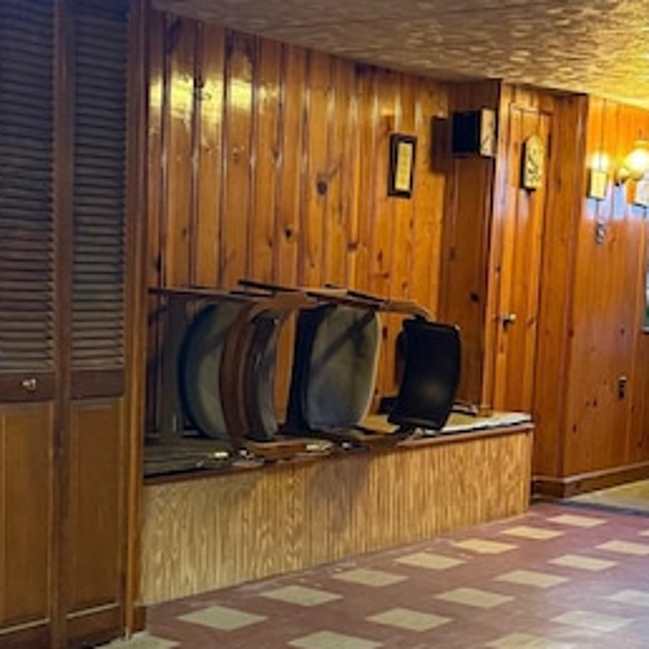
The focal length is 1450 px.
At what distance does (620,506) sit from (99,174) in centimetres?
478

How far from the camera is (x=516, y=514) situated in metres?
8.33

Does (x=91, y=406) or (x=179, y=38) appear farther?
(x=179, y=38)

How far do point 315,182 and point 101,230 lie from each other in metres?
2.83

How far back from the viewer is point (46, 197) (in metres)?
4.82

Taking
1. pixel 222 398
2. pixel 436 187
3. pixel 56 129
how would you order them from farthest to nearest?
pixel 436 187, pixel 222 398, pixel 56 129

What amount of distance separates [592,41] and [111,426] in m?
3.20

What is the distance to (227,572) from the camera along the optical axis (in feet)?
20.2

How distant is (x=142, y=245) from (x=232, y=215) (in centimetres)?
198

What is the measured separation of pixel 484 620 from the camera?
5.78 meters

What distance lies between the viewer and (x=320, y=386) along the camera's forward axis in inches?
276

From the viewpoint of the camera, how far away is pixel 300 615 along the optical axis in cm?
577

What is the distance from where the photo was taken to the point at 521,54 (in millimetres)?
7422

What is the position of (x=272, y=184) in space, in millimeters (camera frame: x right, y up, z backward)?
(-264, 696, -7457)

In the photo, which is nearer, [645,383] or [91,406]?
[91,406]

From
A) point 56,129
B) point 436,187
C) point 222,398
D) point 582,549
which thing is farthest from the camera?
point 436,187

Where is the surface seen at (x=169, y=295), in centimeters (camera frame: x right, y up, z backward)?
(-69, 13, -652)

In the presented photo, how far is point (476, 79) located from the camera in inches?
337

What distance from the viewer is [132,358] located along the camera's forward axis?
5200 millimetres

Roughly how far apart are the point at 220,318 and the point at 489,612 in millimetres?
1813

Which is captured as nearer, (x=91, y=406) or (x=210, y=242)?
(x=91, y=406)

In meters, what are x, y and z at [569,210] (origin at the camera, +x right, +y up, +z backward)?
(1.48, 0.68, -9.01)

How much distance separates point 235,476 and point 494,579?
1.34 metres
